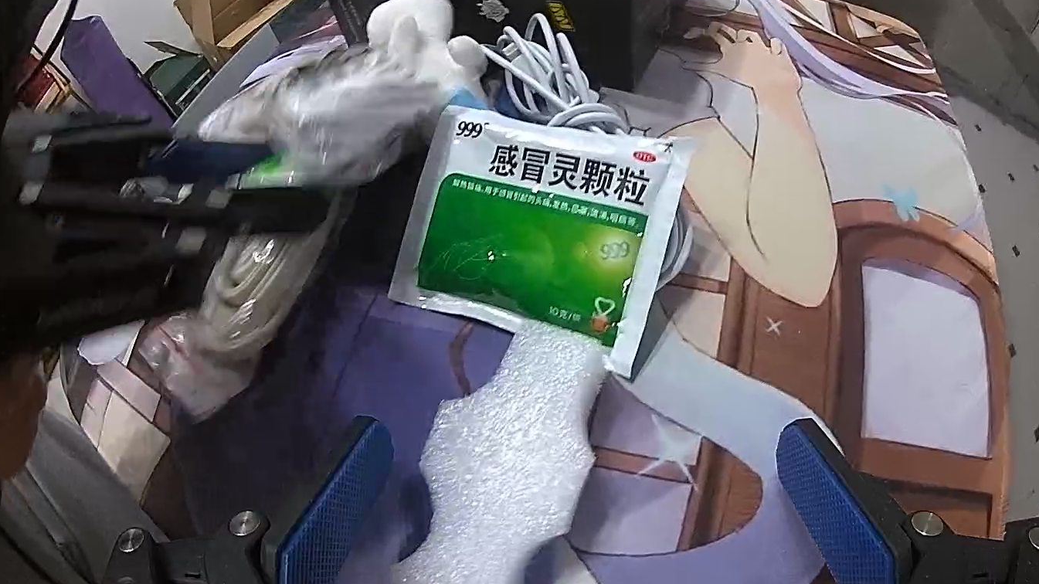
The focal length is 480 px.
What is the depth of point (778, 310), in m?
0.142
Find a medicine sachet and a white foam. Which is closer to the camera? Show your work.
Medicine sachet: pixel (547, 228), depth: about 13.9 cm
White foam: pixel (500, 490), depth: about 10.1 cm
Comparison: 10.1 < 13.9
Closer to the camera: white foam
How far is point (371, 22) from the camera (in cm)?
16.2
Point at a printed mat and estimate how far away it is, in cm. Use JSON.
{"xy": [908, 298], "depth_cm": 13.9}
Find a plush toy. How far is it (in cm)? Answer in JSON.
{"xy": [415, 26], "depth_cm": 15.6}
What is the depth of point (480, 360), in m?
0.141
